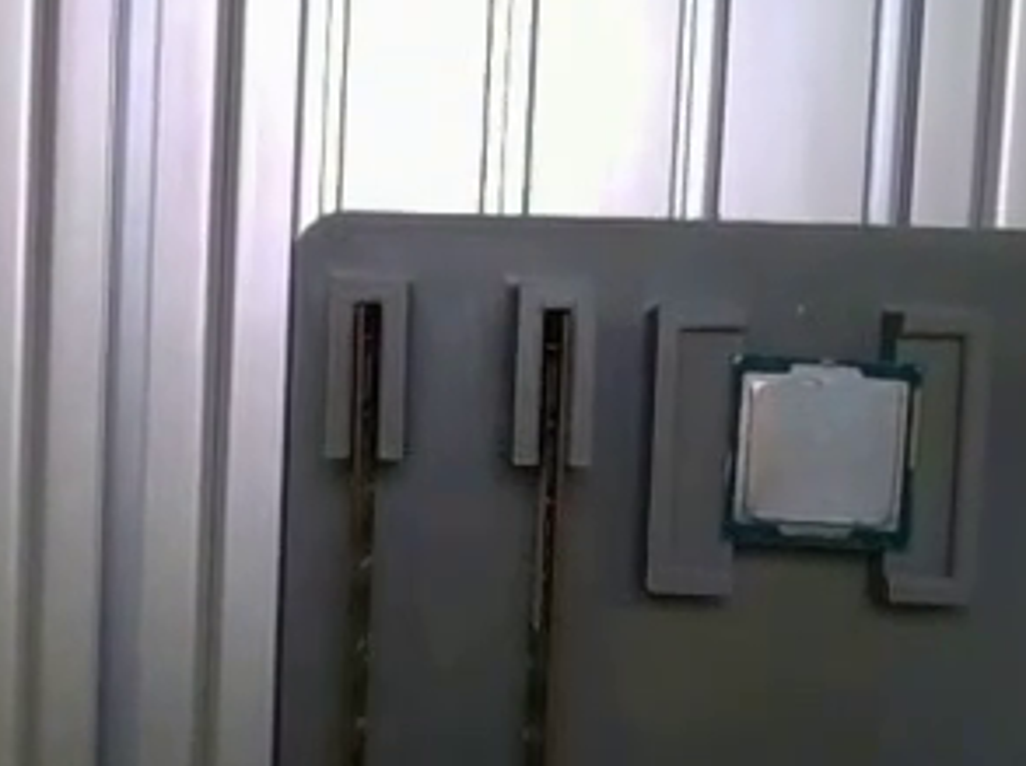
If every pixel's x is replaced by the image width minus x, which side of the ram does the processor chip near (824,452) land on, right or left?
Answer: left
With the photo rotated by two full turns, is the ram to the left or right of the processor chip near (824,452)?
Answer: left
If only the left half of the picture were blacked out, would the grey tray near (670,753) be mostly blacked out too?
Answer: no
